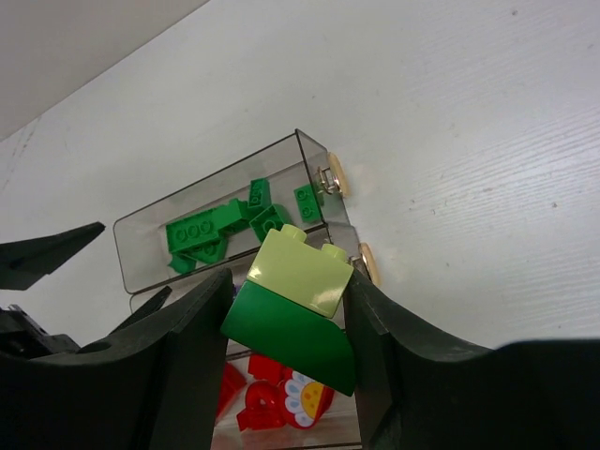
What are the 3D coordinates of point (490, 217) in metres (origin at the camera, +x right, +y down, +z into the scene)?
(0.148, -0.008, 0.288)

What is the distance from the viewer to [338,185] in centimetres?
30.2

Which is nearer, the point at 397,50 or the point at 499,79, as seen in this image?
the point at 499,79

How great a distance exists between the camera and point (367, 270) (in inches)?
11.30

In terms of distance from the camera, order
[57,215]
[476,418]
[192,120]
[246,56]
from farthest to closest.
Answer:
[57,215]
[192,120]
[246,56]
[476,418]

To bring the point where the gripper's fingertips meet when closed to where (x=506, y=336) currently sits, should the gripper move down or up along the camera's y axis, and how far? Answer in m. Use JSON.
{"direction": "down", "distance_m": 0.063}

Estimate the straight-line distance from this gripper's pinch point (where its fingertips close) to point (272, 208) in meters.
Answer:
0.20

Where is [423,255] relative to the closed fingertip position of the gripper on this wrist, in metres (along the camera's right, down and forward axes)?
(0.106, 0.004, 0.159)

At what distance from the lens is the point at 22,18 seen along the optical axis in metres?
0.36

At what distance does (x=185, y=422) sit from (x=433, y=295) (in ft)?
0.84

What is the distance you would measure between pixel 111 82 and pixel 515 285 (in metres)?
0.51

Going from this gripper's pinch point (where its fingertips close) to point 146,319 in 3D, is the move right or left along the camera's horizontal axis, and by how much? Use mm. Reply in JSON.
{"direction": "left", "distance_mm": 35}

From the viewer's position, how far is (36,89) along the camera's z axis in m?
0.47

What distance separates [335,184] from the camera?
11.96 inches

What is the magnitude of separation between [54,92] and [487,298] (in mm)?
565

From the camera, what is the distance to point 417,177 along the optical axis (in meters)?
0.31

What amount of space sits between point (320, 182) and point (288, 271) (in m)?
0.17

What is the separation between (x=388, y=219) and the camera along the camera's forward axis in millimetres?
321

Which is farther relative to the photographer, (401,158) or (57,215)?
(57,215)

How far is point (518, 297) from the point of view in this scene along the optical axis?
0.910 feet

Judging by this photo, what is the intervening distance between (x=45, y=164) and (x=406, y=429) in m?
0.62

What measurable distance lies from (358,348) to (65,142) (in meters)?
0.55

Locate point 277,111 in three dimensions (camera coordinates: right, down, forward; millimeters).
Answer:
(-24, -117, 372)

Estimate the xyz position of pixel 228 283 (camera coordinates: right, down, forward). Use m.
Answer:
(-0.026, 0.020, 0.132)

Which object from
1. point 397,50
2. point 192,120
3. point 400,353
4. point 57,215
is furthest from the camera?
point 57,215

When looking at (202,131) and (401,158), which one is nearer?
(401,158)

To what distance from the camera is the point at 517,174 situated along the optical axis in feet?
0.92
